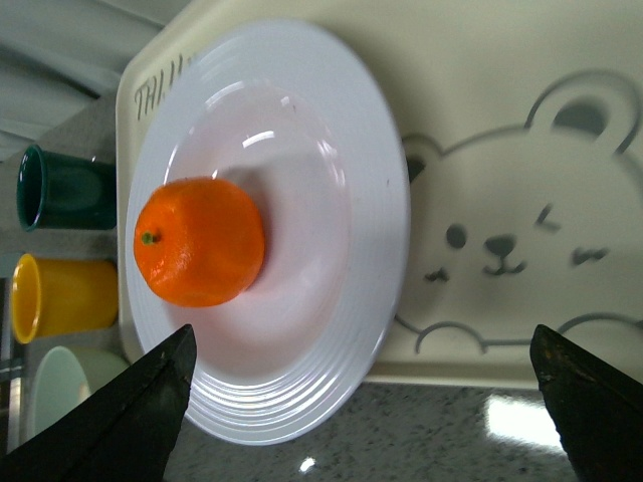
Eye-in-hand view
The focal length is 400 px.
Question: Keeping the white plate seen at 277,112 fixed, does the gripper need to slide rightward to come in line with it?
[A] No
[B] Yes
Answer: A

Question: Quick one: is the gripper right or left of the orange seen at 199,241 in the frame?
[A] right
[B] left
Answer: A

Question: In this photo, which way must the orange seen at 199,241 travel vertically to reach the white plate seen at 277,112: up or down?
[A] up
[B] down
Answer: A

